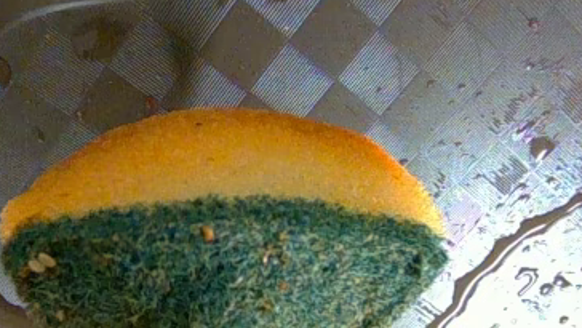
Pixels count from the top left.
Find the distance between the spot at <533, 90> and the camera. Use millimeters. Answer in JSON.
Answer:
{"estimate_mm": 122}
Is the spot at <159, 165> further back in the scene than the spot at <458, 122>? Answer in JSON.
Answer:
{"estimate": false}
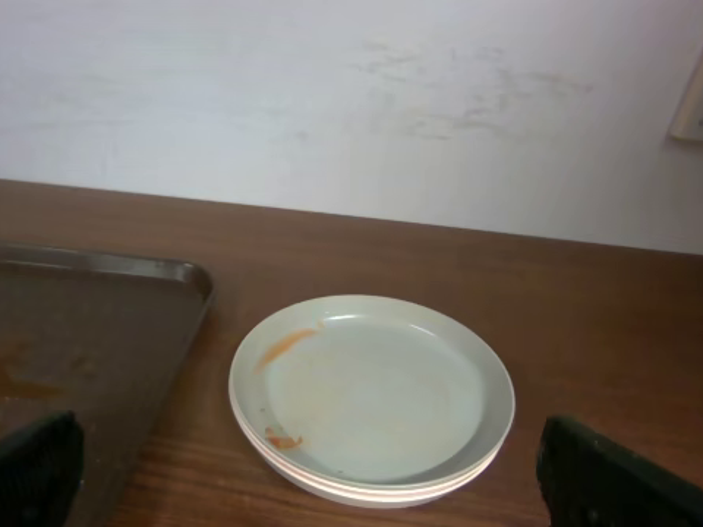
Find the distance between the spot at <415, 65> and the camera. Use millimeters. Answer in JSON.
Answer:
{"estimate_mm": 532}
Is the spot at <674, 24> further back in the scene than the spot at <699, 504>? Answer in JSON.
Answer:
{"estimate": true}
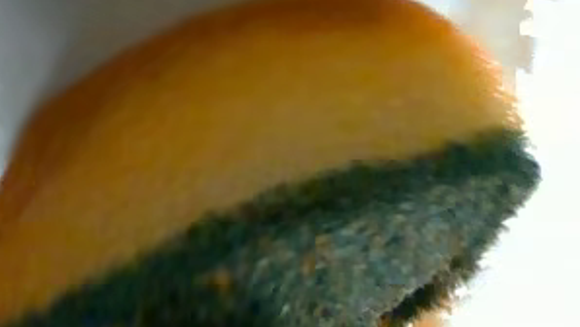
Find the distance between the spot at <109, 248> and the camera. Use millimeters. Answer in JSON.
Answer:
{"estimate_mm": 64}
